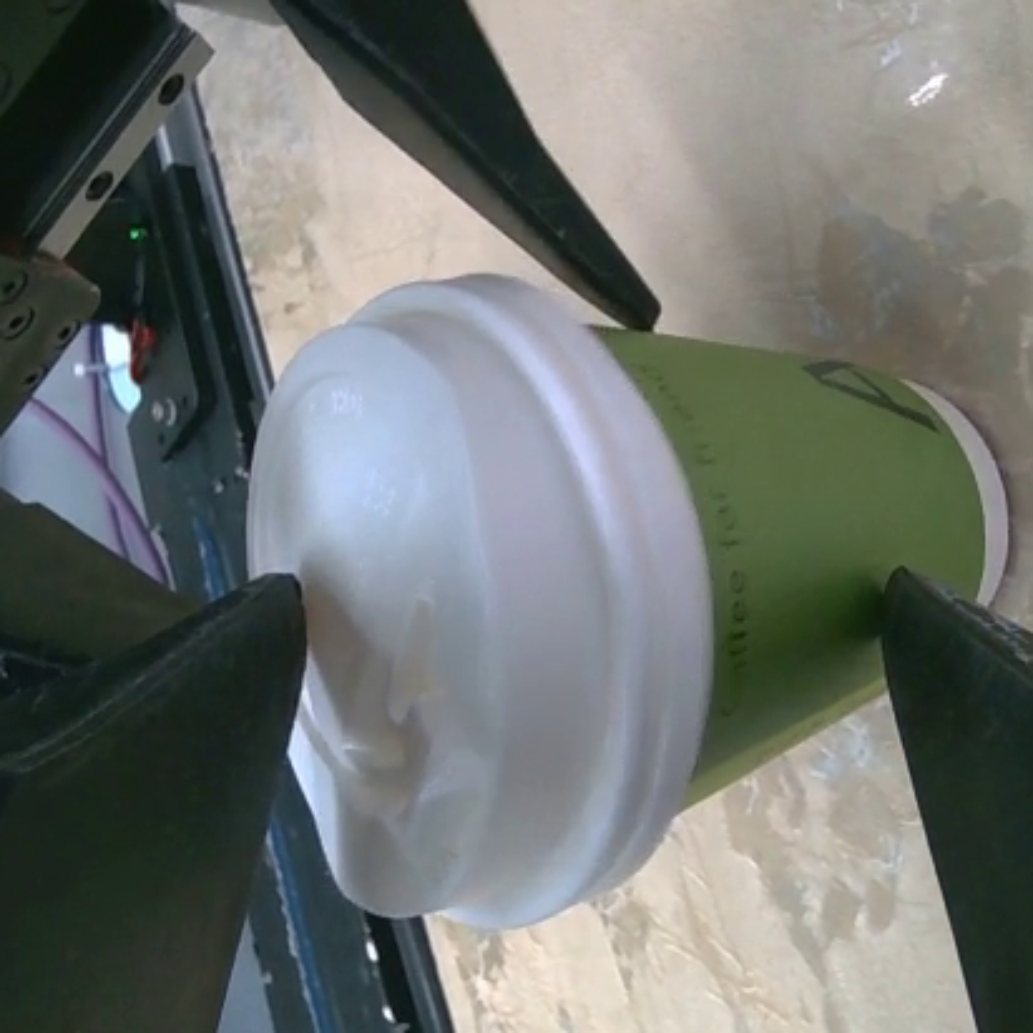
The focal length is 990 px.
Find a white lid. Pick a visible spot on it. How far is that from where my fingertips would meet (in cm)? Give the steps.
Where the fingertips would meet: pixel (593, 594), depth ≈ 14.9 cm
White lid: pixel (468, 491), depth ≈ 11.0 cm
Forward = object depth − fingertip depth = 11.0 − 14.9 = -3.9 cm
Right of the fingertips ≈ -1.4 cm
Down from the fingertips ≈ -1.6 cm
Distance = √(forward² + right² + down²) = √((-3.9)² + (-1.4)² + (-1.6)²) = 4.4 cm
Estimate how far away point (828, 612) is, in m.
0.13
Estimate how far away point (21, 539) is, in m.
0.15
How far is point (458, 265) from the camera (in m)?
0.32
